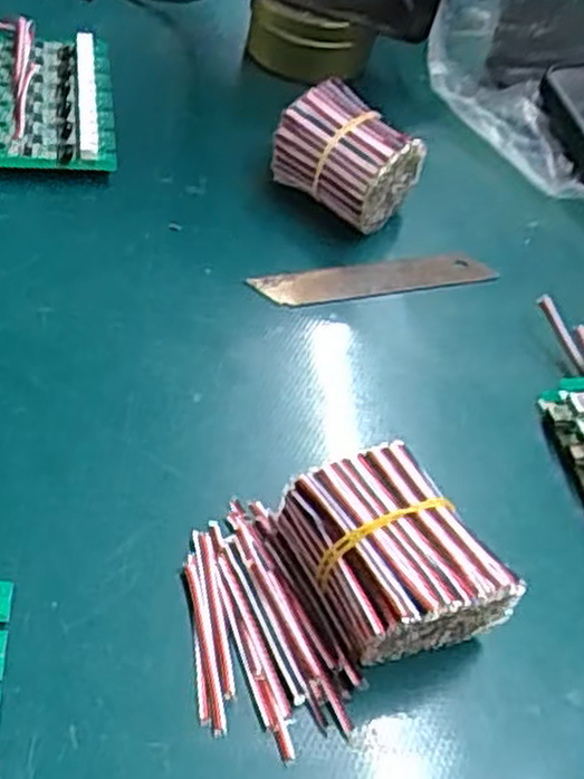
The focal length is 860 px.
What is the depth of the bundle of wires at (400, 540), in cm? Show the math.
Edges: (309, 470), (458, 643)
Real size ≈ 6.3 cm
Size in pixels = √((458 - 309)² + (643 - 470)²) = 228 px
Depth = focal length × real size / size in pixels = 860 × 6.3 / 228 = 23.8 cm
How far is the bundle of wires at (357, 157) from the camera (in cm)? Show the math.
Edges: (283, 109), (408, 194)
Real size ≈ 6.3 cm
Size in pixels = √((408 - 283)² + (194 - 109)²) = 151 px
Depth = focal length × real size / size in pixels = 860 × 6.3 / 151 = 35.9 cm
